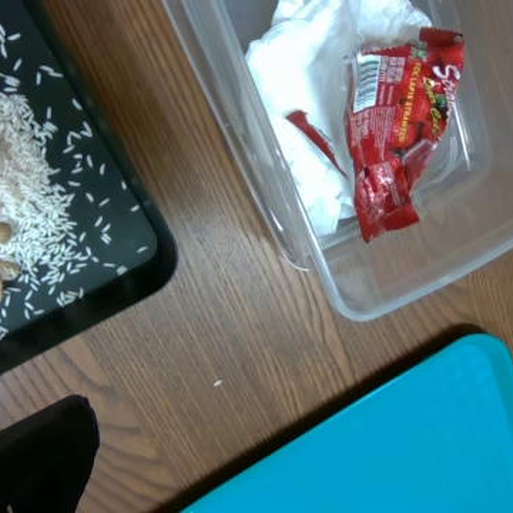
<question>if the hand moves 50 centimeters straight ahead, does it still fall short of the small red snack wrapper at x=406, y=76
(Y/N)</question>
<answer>N</answer>
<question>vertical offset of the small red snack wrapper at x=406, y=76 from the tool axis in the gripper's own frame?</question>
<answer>up 4.9 centimeters</answer>
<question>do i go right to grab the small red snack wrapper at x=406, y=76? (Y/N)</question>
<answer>Y</answer>
